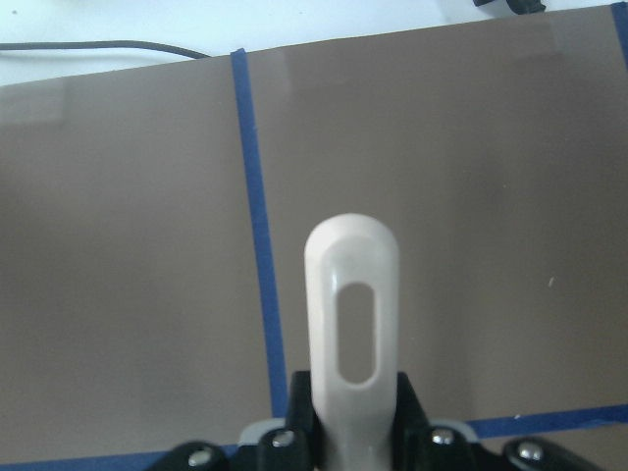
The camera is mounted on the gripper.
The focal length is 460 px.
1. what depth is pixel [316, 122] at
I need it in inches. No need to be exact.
roughly 11in
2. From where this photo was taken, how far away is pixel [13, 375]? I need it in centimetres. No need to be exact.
roughly 27cm
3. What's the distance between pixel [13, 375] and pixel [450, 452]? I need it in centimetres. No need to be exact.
roughly 27cm
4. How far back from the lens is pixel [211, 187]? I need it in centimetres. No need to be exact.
roughly 28cm
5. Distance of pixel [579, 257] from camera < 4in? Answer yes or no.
no
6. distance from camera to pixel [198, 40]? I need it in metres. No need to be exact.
roughly 0.36m
